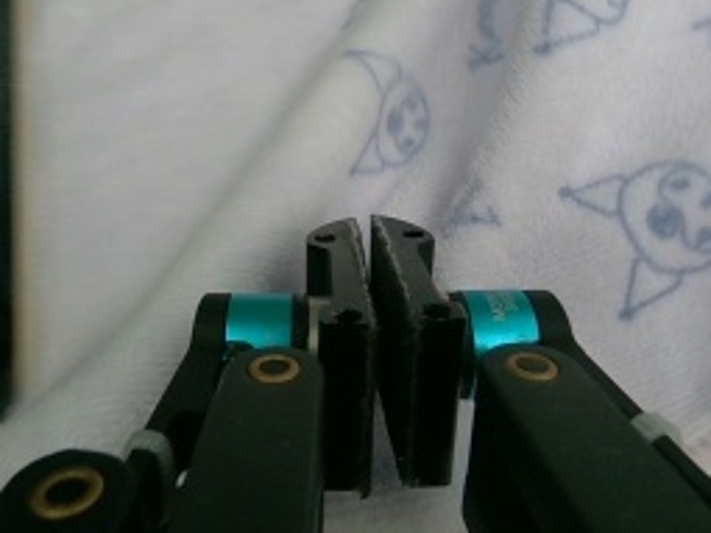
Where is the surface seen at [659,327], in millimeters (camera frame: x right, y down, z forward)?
(63, 13, 133)

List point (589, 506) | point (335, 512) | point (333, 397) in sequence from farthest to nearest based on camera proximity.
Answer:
point (335, 512) → point (333, 397) → point (589, 506)

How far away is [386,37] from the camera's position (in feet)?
0.506

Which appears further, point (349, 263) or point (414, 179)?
point (414, 179)

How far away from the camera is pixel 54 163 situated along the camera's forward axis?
0.139 m

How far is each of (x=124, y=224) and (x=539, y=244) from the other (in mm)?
94

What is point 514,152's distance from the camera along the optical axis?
0.485ft

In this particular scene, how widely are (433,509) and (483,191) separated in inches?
2.87

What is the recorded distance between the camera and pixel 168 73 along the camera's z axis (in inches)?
5.95

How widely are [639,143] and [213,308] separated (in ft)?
0.365

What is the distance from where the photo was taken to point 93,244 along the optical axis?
132mm

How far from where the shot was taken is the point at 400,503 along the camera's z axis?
4.18 inches

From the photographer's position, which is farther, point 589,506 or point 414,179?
point 414,179

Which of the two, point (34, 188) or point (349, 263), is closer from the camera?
point (349, 263)

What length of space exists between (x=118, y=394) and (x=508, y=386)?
0.069m

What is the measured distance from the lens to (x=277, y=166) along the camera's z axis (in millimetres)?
134

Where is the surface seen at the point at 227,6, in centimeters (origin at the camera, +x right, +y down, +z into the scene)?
(-3.6, -7.2, 16.4)

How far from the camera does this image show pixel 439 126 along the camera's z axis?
5.99 inches

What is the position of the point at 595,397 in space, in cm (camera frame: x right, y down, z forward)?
(2.5, 1.4, 6.8)

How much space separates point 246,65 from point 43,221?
66 mm

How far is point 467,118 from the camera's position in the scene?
6.15 inches

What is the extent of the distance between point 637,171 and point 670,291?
29 millimetres

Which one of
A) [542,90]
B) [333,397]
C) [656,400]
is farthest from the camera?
[542,90]
